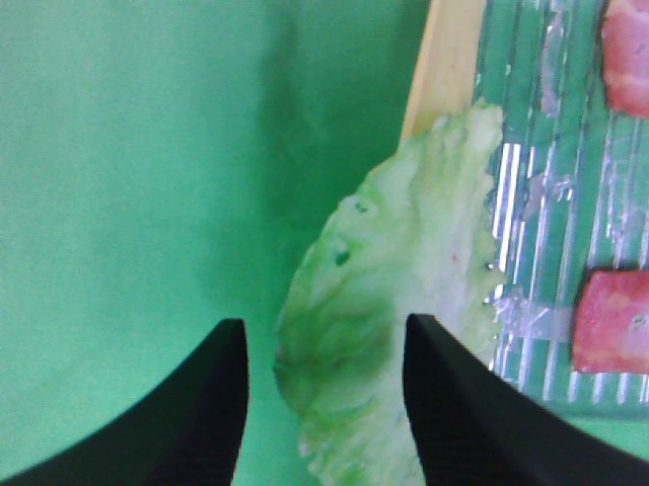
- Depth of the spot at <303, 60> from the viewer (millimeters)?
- 182 millimeters
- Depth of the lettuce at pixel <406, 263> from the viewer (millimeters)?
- 125 millimeters
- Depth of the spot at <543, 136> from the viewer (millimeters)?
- 195 millimeters
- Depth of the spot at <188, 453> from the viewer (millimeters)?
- 74 millimeters
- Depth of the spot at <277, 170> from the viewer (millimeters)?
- 185 millimeters
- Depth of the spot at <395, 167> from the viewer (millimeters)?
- 112 millimeters
